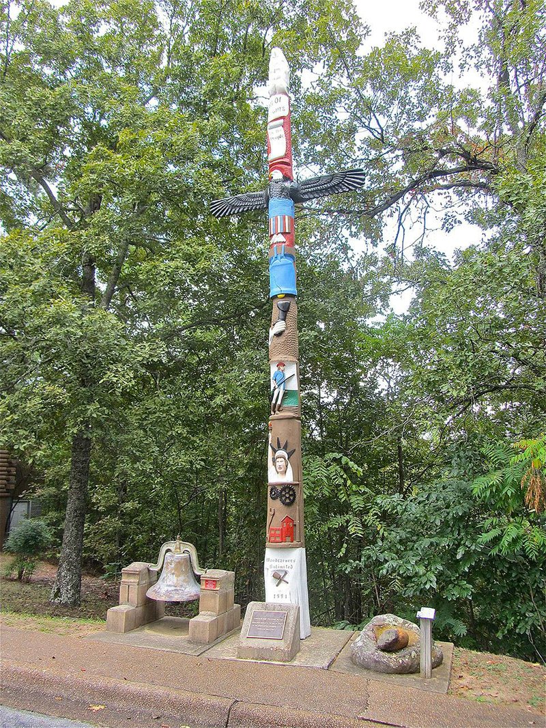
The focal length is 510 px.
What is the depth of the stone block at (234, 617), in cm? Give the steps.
Edge pixels: (234, 604), (234, 629)
True size ≈ 31.7 cm
Apparent size = 629 − 604 = 25 px
Depth = focal length × true size / apparent size = 510 × 31.7 / 25 = 646.7 cm
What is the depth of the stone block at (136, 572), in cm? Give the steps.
Edge pixels: (121, 577), (155, 577)
True size ≈ 43.0 cm
Apparent size = 155 − 121 = 34 px
Depth = focal length × true size / apparent size = 510 × 43.0 / 34 = 645.0 cm
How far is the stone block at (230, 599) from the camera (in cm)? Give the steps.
Edge pixels: (230, 590), (229, 609)
True size ≈ 24.1 cm
Apparent size = √((230 − 229)² + (609 − 590)²) = 19 px
Depth = focal length × true size / apparent size = 510 × 24.1 / 19 = 646.9 cm
